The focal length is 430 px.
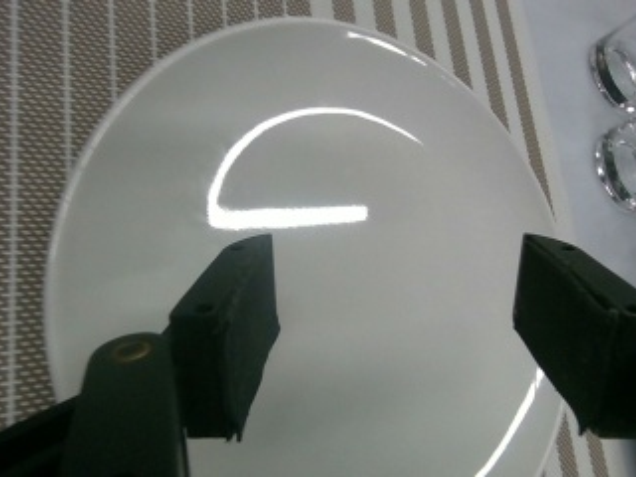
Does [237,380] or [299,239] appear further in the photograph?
[299,239]

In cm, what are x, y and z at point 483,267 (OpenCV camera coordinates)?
(7.8, 1.3, 19.5)

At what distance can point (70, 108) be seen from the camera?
13.8 centimetres

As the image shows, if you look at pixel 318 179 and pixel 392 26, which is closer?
pixel 318 179

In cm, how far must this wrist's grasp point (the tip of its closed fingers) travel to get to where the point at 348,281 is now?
5.4

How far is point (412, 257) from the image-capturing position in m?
0.18

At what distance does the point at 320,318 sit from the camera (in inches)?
6.20

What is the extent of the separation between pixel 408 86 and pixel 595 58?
183 mm

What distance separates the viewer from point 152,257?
138mm

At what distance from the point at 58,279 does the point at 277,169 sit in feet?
0.25

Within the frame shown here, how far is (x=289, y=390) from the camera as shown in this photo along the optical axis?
0.15 metres

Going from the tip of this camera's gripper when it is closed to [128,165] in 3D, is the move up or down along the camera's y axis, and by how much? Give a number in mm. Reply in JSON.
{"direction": "up", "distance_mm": 30}

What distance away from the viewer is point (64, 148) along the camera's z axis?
0.443 ft

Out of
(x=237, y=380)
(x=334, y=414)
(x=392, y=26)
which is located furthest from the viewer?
(x=392, y=26)

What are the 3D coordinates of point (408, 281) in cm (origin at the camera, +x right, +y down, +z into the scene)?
(3.8, 1.8, 17.7)

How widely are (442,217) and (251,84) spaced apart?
0.324 feet

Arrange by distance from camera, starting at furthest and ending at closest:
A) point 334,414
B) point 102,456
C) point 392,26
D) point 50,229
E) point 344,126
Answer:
1. point 392,26
2. point 344,126
3. point 334,414
4. point 50,229
5. point 102,456

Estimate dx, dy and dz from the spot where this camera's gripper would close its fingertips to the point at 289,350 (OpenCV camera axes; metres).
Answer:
(-0.029, 0.031, 0.038)

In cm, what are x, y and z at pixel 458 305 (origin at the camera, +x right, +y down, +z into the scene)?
(6.2, 2.9, 18.5)

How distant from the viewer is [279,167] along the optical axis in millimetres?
163

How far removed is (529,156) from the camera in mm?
231

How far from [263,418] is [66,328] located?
6.4 cm

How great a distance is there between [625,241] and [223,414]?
28.1cm

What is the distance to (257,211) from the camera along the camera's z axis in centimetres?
15.6

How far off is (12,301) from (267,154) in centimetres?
8.9

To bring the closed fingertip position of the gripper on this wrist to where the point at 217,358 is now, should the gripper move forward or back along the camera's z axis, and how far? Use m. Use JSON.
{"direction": "back", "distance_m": 0.043}

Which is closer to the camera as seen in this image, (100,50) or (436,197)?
(100,50)
